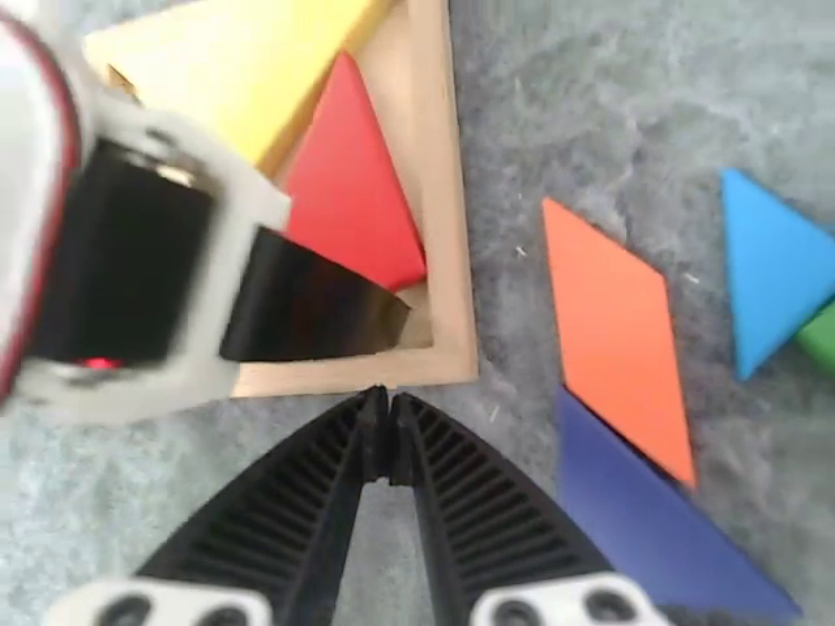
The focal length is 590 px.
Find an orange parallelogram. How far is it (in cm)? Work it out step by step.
Position in the image: (615, 339)
Edges: (560, 352), (672, 334)
Size in pixels = sqrt((672 - 560)**2 + (352 - 334)**2) = 113 px
Physical size ~ 2.6 cm
Depth = focal length * physical size / size in pixels = 590 * 2.6 / 113 = 13.6 cm
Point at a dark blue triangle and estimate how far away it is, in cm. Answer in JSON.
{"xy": [638, 523], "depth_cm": 13.5}
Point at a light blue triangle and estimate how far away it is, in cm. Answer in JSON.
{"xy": [770, 269], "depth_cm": 13.1}
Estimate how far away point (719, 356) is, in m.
0.140
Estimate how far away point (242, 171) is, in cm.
9.7
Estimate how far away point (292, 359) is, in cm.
10.8
